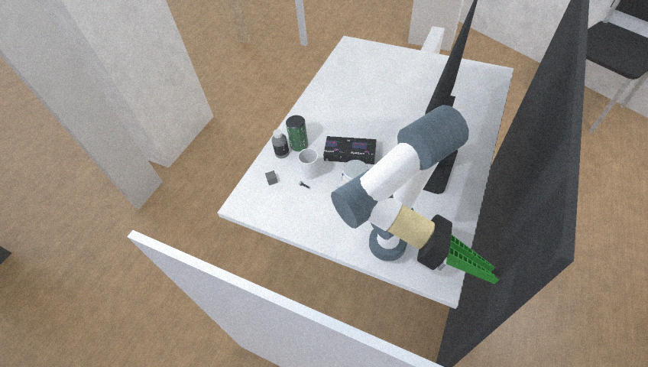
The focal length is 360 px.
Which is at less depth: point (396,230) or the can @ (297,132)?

point (396,230)

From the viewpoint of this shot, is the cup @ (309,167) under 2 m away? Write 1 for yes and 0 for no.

1

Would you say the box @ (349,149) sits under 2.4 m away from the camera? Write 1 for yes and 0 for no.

1

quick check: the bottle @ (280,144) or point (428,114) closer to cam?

point (428,114)

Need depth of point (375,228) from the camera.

0.96 m

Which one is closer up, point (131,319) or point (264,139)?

point (131,319)

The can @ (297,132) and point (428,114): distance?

0.66 m

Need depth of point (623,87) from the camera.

2.11 m

